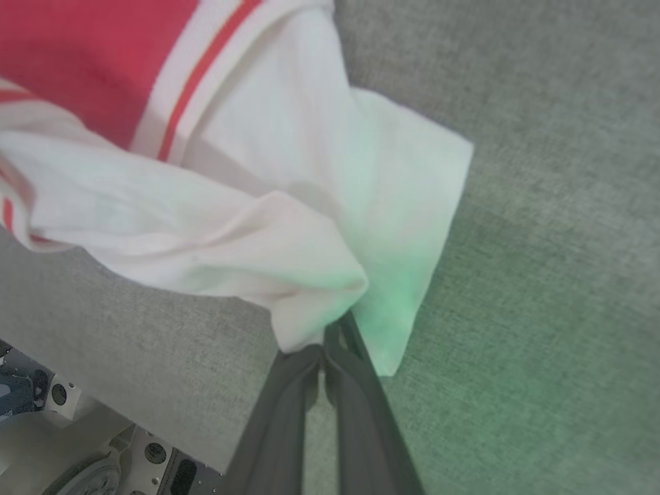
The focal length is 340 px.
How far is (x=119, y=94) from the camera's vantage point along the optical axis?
0.10 m

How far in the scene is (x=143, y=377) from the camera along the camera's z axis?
0.421ft

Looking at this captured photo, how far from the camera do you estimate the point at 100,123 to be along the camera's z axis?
103mm

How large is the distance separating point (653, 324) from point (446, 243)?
57 mm

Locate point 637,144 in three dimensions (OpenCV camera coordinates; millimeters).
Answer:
(75, -25, 83)

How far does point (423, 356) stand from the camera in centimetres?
10.2

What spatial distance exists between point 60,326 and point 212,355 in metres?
0.07

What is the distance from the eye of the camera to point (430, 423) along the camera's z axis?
0.11 meters

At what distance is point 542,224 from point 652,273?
0.03 m

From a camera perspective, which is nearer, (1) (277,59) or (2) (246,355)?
(1) (277,59)

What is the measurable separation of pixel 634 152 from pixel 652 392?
0.212ft

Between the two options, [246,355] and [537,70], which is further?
[246,355]

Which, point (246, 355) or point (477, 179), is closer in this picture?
point (477, 179)

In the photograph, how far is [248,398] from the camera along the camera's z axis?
4.69 inches

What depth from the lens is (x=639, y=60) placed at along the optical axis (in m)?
0.08

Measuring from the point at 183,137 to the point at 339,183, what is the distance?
47mm

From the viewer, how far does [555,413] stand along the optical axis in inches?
3.86

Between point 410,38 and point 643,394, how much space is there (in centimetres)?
11.4

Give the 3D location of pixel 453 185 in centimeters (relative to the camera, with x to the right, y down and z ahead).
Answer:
(3.2, -1.6, 9.1)

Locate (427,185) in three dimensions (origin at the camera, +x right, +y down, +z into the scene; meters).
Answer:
(0.025, -0.016, 0.090)

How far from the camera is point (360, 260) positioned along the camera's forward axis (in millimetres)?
95
